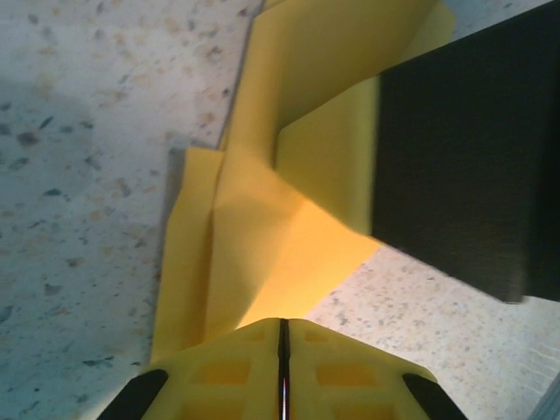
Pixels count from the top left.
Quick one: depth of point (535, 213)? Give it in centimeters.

6.3 centimetres.

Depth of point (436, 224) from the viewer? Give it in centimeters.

7.0 centimetres.

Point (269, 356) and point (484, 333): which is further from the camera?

Point (484, 333).

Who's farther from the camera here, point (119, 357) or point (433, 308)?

Point (433, 308).

